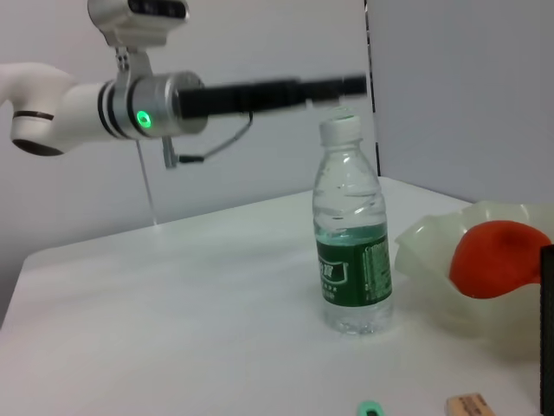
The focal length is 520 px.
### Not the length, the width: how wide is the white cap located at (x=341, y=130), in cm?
2.0

